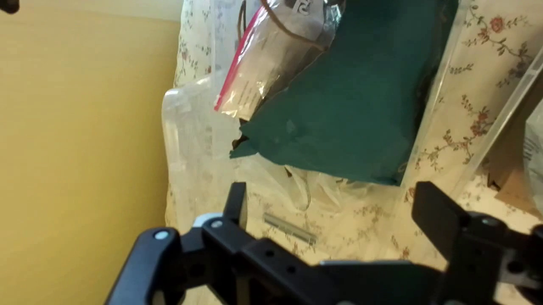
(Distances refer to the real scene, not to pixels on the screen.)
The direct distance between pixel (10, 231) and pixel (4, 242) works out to 4.2 centimetres.
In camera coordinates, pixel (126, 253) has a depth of 156.3 centimetres.
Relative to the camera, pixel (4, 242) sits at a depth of 101.2 centimetres.
